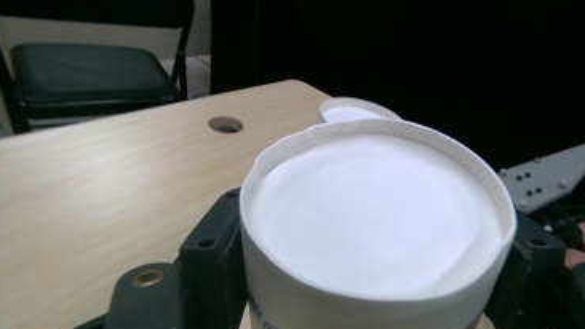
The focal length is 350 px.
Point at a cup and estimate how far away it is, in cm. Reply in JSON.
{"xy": [378, 214], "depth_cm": 7.7}
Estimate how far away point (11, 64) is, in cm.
97.1
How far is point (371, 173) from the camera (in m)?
0.086
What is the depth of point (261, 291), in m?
0.071
